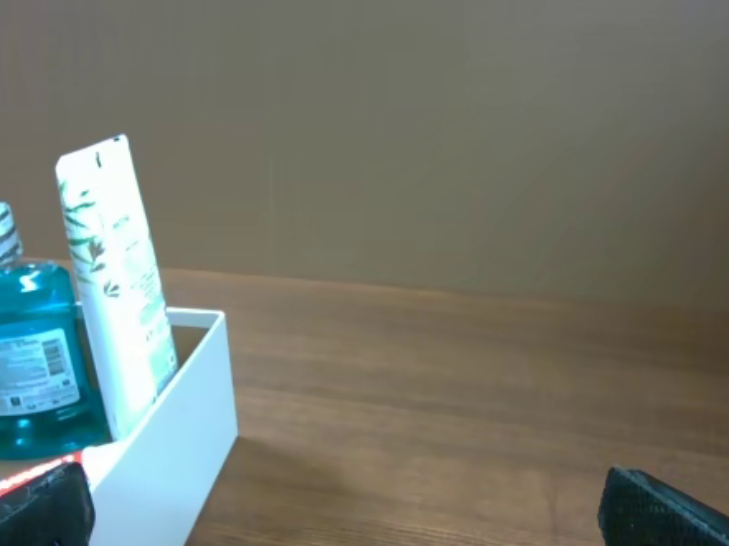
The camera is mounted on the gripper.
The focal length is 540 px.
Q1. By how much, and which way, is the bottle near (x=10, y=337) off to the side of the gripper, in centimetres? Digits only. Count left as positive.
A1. 21.4

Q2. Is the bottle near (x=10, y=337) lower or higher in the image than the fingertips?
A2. higher

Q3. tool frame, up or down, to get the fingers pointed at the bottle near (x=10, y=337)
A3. down

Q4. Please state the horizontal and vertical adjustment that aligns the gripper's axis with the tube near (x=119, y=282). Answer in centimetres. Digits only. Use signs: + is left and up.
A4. [12.8, -4.0]

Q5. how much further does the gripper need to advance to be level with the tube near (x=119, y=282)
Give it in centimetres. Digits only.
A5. 18.7

